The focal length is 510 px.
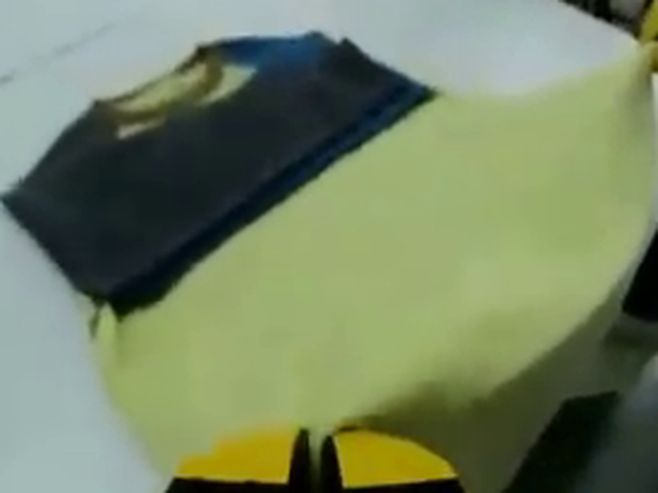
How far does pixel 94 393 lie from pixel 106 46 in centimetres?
38.5

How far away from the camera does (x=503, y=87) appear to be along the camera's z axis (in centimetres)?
44.7

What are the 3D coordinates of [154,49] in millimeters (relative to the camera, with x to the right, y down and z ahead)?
(-179, -201, 472)

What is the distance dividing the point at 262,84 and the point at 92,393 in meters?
0.285

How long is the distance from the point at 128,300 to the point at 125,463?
10.0cm

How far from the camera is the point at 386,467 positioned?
97mm

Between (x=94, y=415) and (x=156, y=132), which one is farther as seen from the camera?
(x=156, y=132)

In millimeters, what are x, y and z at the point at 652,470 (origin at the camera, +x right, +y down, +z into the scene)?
(146, 103, 179)

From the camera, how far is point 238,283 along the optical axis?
29.1 centimetres

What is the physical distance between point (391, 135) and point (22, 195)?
0.953 feet

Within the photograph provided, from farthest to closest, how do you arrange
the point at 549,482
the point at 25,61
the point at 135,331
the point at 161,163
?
1. the point at 25,61
2. the point at 161,163
3. the point at 135,331
4. the point at 549,482

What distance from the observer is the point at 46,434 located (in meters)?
0.240

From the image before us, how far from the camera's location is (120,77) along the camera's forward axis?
1.443ft

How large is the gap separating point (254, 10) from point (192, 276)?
36.2 centimetres

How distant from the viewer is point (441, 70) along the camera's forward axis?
0.459m

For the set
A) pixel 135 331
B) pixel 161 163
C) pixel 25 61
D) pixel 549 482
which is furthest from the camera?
pixel 25 61

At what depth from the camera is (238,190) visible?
0.340 metres

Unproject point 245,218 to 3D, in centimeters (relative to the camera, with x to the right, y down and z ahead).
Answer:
(-5.4, -1.8, 32.6)

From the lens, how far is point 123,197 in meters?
0.336

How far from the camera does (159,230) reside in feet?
1.044

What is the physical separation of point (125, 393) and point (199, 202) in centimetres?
13.9

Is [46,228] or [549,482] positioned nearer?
[549,482]

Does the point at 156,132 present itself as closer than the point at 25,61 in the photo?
Yes
